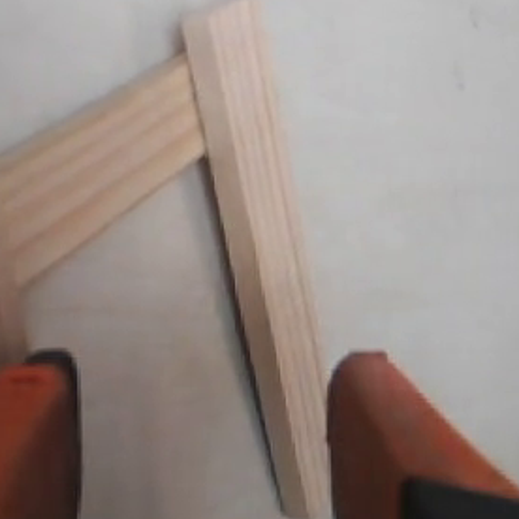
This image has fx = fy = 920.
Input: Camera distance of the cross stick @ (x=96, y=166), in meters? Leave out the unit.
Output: 0.157
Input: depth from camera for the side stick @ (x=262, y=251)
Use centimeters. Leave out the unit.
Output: 18.7
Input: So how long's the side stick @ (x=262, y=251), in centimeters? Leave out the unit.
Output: 10.8
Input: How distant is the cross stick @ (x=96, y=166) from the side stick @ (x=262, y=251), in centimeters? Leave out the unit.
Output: 4.6
